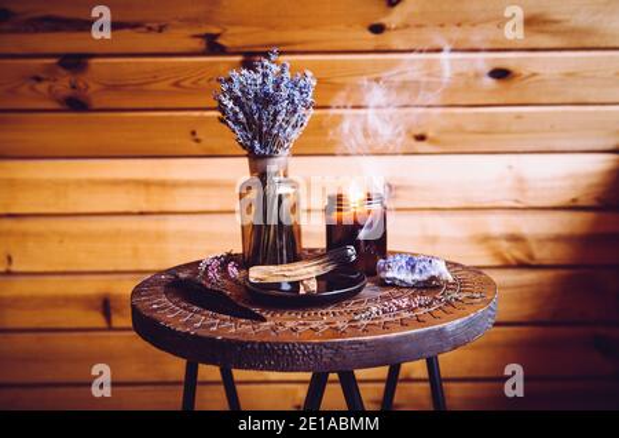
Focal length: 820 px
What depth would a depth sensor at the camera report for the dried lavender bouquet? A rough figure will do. About 997 mm.
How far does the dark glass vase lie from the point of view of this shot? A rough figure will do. About 1000 mm.
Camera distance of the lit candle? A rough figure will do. About 1018 mm.
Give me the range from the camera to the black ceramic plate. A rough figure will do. About 902 mm.
